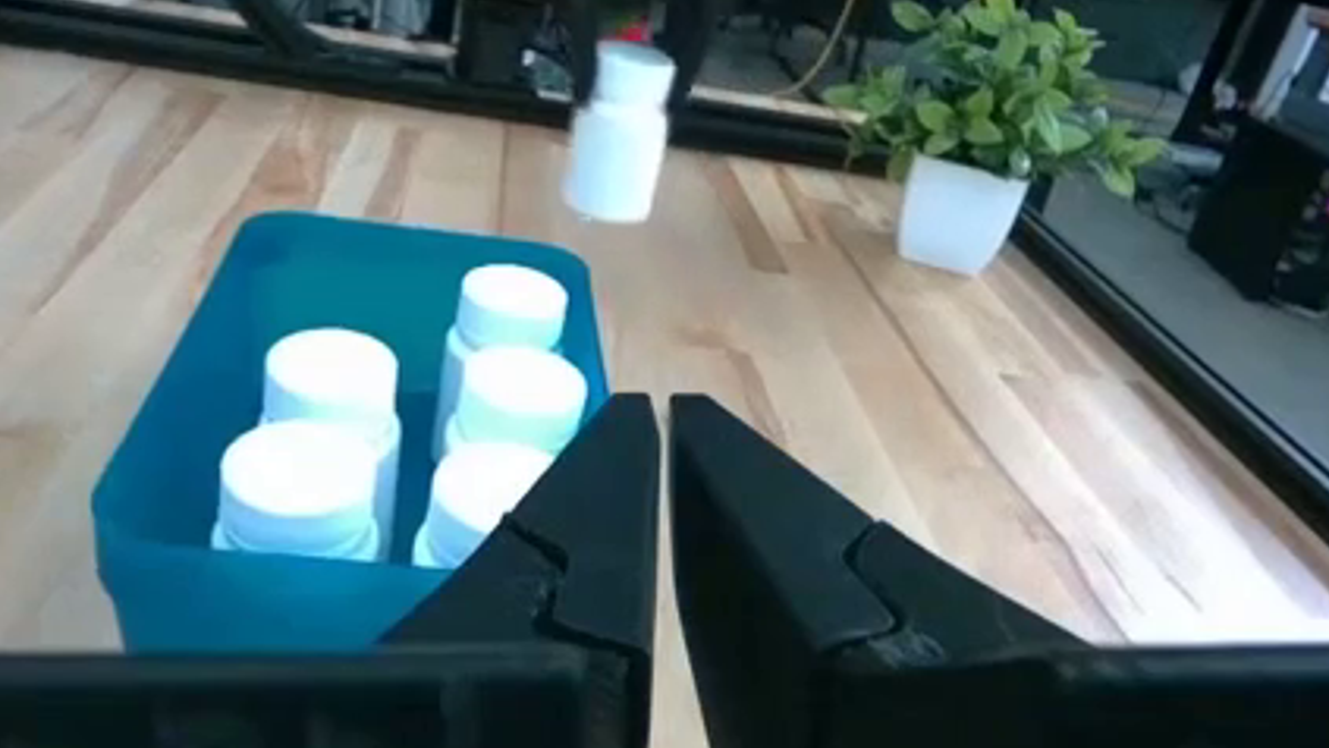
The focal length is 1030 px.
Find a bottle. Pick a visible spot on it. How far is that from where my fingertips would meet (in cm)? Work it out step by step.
Where the fingertips would meet: pixel (684, 452), depth ≈ 10.9 cm
Bottle: pixel (623, 121), depth ≈ 42.3 cm
Forward = object depth - fingertip depth = 42.3 - 10.9 = 31.4 cm
Right of the fingertips ≈ 0.5 cm
Down from the fingertips ≈ -8.3 cm
Distance = √(forward² + right² + down²) = √(31.4² + 0.5² + (-8.3)²) = 32.5 cm
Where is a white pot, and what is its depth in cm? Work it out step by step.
Position in the image: (962, 202)
Opposite edges: (903, 205), (1010, 231)
Size in the image = √((1010 - 903)² + (231 - 205)²) = 110 px
Real size ≈ 6.2 cm
Depth = focal length × real size / size in the image = 1030 × 6.2 / 110 = 58.1 cm
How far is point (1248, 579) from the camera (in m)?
0.387
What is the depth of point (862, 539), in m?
0.072
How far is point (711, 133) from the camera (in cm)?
75.0
